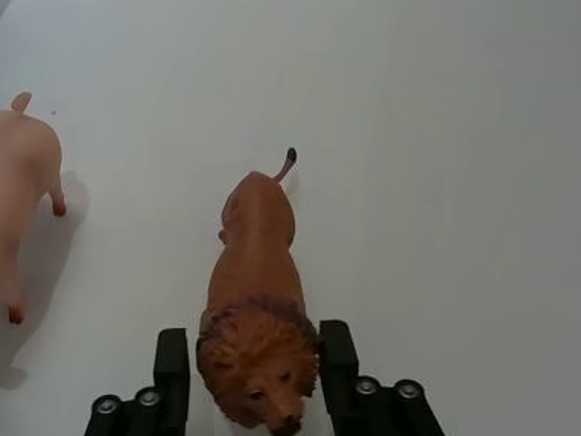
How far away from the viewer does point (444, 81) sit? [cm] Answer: Roughly 29.3 cm.
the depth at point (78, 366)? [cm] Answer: Roughly 19.5 cm.
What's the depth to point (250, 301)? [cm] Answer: Roughly 16.0 cm.
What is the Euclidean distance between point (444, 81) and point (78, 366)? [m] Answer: Roughly 0.209 m.
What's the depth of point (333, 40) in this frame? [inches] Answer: Roughly 11.6 in.
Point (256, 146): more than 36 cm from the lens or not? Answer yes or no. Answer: No.
